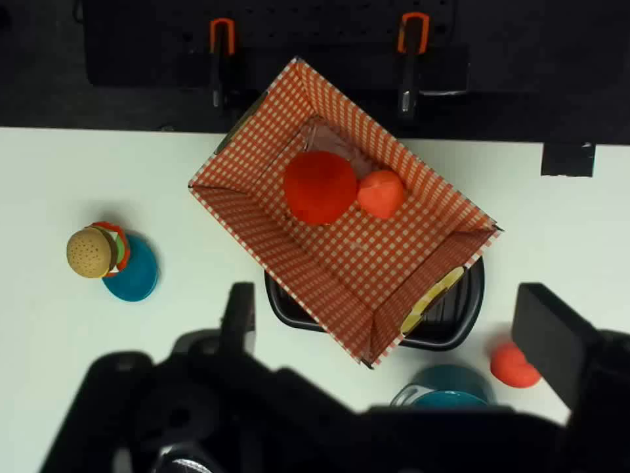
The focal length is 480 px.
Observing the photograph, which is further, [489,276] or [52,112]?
[52,112]

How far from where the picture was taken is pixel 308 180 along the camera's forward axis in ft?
1.644

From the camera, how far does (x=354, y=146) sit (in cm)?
56.2

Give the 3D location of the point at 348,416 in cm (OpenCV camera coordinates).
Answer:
(0.6, 3.2, 8.7)

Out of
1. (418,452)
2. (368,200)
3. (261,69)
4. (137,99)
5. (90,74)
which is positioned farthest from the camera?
(137,99)

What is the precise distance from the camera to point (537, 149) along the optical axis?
21.53 inches

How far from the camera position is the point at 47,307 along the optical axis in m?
0.739

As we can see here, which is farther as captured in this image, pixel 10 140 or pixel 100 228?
pixel 10 140

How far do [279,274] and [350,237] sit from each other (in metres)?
0.116

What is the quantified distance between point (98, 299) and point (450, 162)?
1.762 ft

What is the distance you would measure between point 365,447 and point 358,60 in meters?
0.517

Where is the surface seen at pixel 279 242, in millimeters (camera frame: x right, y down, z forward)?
(-41, 6, 551)

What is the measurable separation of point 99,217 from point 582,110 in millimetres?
1190

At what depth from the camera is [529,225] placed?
0.559 m

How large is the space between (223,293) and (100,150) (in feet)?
0.880

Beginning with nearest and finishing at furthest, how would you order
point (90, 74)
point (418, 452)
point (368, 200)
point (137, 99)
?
point (418, 452)
point (368, 200)
point (90, 74)
point (137, 99)

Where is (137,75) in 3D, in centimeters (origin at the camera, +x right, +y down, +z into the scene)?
(-22.6, -20.5, 60.2)

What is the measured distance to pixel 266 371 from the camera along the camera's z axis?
0.099m

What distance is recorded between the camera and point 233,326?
126 mm

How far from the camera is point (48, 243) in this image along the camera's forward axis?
0.716m

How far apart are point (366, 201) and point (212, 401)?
0.431 meters

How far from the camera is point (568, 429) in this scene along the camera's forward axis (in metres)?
0.082
